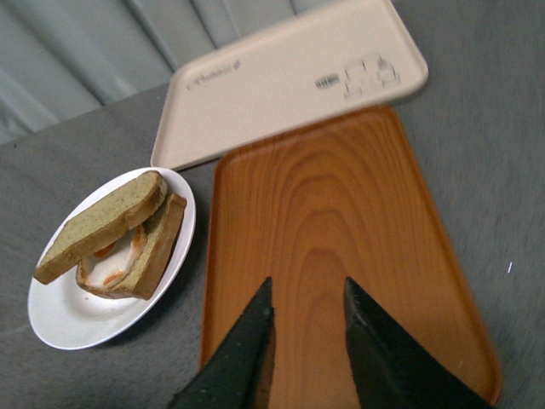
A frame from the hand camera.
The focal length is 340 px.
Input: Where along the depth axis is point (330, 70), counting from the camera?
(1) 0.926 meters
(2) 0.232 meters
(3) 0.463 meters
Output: (3)
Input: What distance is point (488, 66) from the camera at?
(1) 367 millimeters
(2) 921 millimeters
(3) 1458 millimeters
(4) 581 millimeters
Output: (1)
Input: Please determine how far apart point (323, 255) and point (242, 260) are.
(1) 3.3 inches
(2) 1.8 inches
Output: (1)
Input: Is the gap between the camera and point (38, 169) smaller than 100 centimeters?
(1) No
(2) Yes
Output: (2)
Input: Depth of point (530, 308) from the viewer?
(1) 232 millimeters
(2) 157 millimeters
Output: (1)
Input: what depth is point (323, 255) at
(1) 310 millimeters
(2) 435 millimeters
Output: (1)
